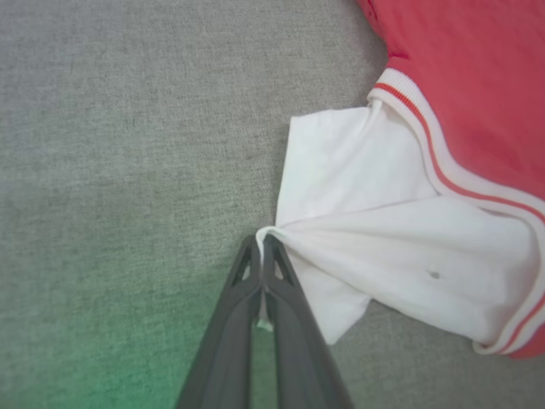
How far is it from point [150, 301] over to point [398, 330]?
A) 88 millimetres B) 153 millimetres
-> A) 88 millimetres
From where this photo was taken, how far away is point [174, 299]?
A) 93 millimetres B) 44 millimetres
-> A) 93 millimetres
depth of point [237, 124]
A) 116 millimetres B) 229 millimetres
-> A) 116 millimetres
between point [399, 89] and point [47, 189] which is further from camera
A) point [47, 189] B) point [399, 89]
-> B) point [399, 89]
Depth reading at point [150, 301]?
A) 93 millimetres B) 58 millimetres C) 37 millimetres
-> A) 93 millimetres
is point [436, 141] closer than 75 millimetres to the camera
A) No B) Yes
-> A) No
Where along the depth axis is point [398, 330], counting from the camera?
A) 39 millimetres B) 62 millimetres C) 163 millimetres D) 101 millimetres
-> D) 101 millimetres
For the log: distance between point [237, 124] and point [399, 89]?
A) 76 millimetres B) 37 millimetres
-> A) 76 millimetres
